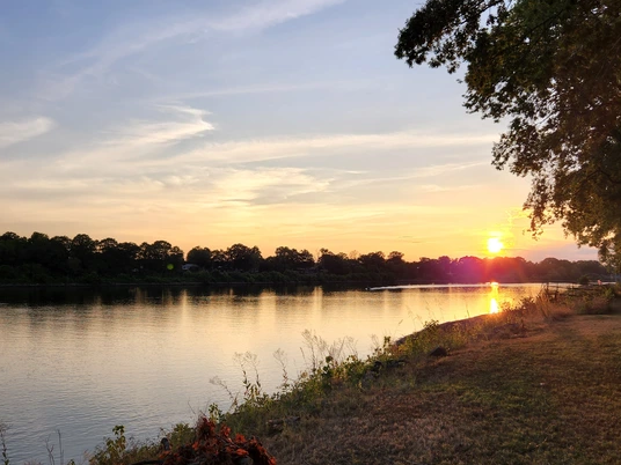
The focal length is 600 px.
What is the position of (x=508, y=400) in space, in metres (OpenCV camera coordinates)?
(3.37, 2.88, 10.03)

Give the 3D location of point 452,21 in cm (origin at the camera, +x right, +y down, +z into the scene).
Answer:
(235, -348, 1006)

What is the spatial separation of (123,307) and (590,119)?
5193 centimetres

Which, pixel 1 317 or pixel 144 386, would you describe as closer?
pixel 144 386

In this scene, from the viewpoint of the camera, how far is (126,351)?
93.8 feet

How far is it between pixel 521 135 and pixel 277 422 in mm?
10275

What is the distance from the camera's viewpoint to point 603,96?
15371 millimetres

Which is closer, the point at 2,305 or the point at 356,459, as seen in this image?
the point at 356,459

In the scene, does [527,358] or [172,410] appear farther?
[172,410]

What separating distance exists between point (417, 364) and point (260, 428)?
17.7ft

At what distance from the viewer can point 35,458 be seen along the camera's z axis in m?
12.7

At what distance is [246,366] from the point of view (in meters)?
24.0

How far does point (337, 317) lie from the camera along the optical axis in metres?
47.0

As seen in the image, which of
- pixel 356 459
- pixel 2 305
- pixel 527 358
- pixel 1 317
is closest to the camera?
pixel 356 459

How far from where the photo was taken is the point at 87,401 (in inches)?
711

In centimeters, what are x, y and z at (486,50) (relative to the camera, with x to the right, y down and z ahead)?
(306, -317, 1058)

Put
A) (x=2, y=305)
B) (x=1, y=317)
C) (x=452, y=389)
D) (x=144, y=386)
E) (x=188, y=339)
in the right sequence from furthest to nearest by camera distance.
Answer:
(x=2, y=305), (x=1, y=317), (x=188, y=339), (x=144, y=386), (x=452, y=389)

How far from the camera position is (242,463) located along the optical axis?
4642 mm

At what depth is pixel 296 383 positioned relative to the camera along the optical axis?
1574 cm

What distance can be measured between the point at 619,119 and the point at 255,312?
35662 mm

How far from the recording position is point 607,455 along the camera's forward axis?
714 cm

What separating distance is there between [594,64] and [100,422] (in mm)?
14294

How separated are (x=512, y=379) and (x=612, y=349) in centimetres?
416
